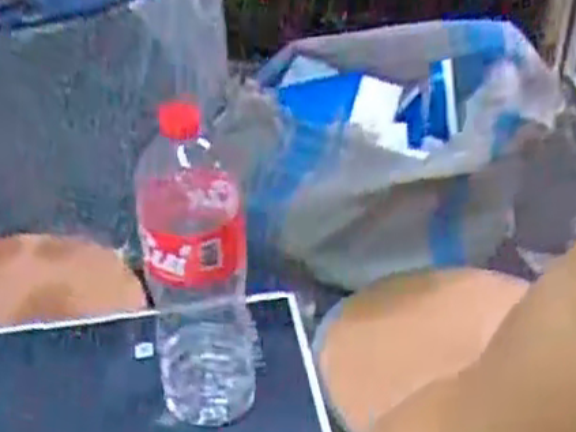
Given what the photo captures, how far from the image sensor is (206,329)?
3.139 ft

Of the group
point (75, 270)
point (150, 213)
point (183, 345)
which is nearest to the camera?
point (150, 213)

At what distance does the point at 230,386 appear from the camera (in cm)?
90.7

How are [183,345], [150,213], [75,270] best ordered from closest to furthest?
[150,213], [183,345], [75,270]

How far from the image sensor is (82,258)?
151.5 centimetres

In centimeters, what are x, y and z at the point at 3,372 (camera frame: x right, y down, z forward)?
(-31.1, 17.1, 100.5)

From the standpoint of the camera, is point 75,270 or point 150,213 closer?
point 150,213

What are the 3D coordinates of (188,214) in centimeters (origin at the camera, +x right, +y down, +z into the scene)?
(-8.8, -0.1, 82.9)

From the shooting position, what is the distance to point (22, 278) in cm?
154.4

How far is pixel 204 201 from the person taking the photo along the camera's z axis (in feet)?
2.664

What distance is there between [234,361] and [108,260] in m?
0.638

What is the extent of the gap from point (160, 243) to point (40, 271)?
844 millimetres

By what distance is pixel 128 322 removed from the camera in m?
1.005

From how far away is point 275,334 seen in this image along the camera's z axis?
0.975 metres

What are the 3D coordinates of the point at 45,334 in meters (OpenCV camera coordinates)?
(-0.263, 0.128, 1.003)

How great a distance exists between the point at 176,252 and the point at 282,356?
0.823 feet

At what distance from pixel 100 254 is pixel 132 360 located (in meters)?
0.536

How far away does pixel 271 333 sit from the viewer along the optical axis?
976 millimetres

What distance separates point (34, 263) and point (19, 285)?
0.057m

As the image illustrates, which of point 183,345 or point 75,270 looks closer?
point 183,345

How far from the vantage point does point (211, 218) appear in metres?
0.846

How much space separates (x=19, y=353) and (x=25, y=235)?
52.8 centimetres
